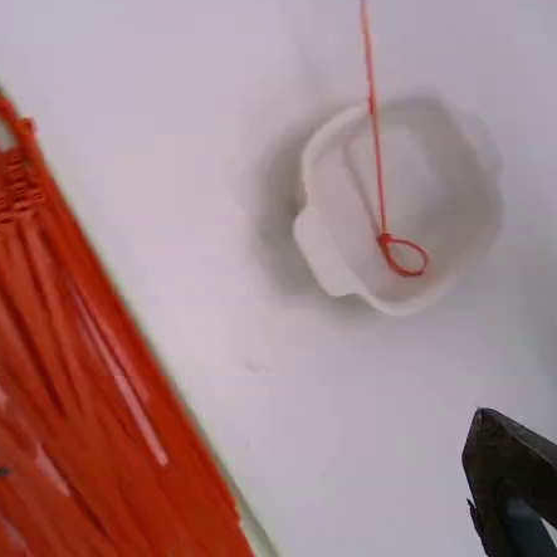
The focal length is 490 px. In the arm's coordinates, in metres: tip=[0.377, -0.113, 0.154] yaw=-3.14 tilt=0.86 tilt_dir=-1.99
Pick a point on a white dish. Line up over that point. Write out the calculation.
White dish: pixel (328, 263)
Where the gripper would land: (81, 425)
Offset right in the picture ≈ 0.139 m
Offset up in the picture ≈ 0.096 m
Picture right, in the arm's axes = (cos(yaw), sin(yaw)) = (cos(-3.14), sin(-3.14)) = (-1.000, -0.002)
Picture up, in the arm's axes = (-sin(yaw), cos(yaw)) = (0.002, -1.000)
Move = offset right × picture right + offset up × picture up = 0.139 × (-1.000, -0.002) + 0.096 × (0.002, -1.000) = (-0.139, -0.096) m
New position = tip + move = (0.377, -0.113) + (-0.139, -0.096) = (0.238, -0.209) m
Length of the move = √((-0.139)² + (-0.096)²) = 0.169 m
Lined up already (within 0.02 m)? 0.169 ≥ 0.02, so no
